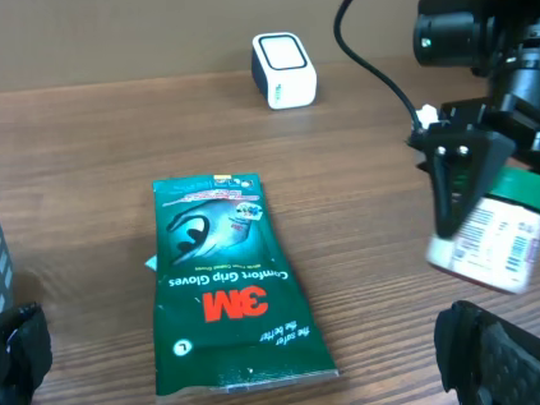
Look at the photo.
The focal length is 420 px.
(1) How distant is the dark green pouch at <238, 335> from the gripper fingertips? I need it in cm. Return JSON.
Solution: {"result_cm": 26.3}
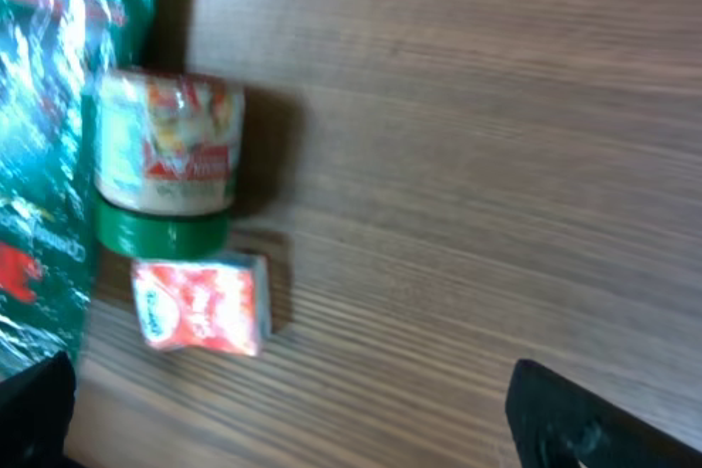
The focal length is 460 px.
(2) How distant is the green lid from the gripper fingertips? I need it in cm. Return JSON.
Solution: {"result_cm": 13.8}
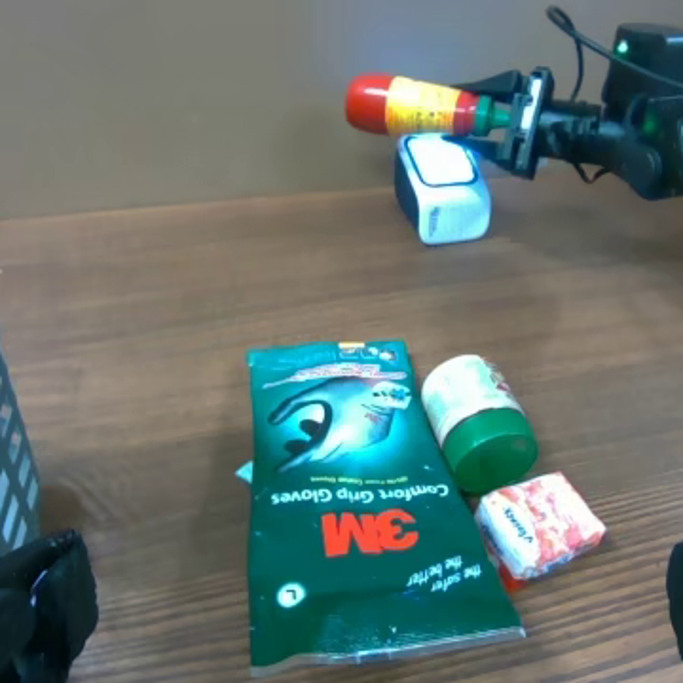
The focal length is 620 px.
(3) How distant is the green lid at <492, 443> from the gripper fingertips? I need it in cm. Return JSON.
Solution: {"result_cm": 33.1}
